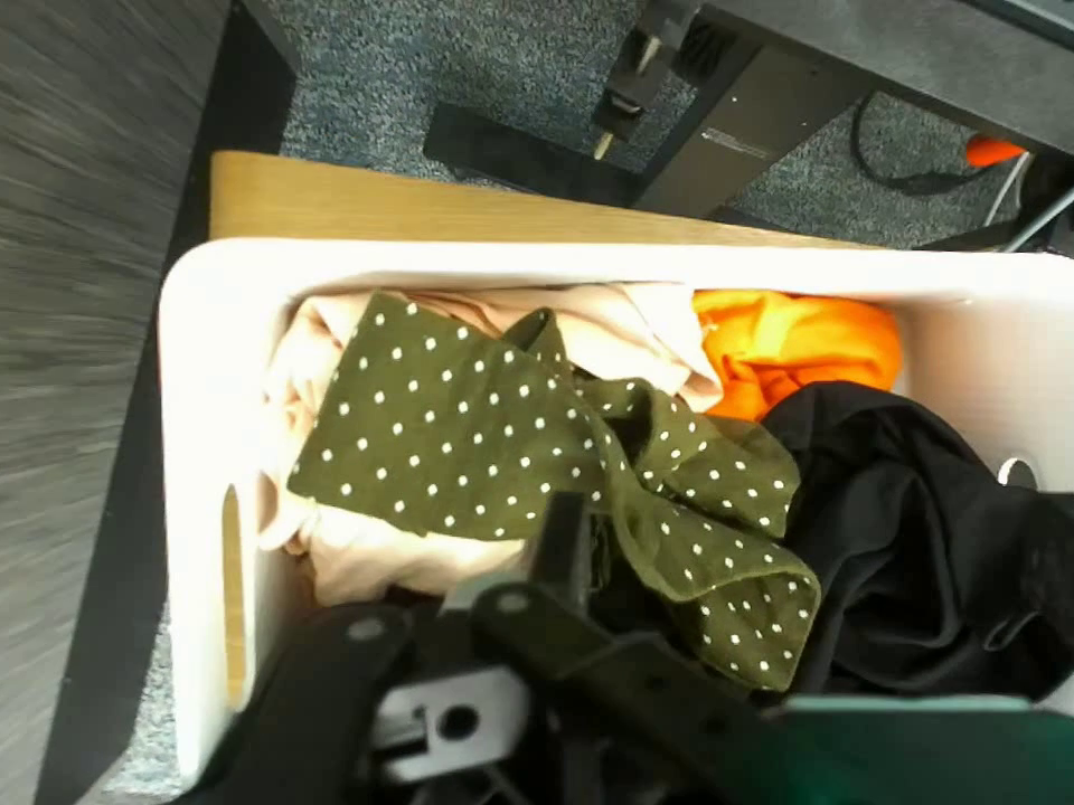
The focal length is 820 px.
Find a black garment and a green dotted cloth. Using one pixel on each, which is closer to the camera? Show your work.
Black garment: at (904, 523), depth ≈ 40.1 cm
Green dotted cloth: at (467, 428), depth ≈ 33.9 cm
Compare the depths: 33.9 < 40.1
Closer: green dotted cloth
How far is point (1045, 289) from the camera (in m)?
0.366
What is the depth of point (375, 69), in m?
1.001
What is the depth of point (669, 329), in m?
0.406
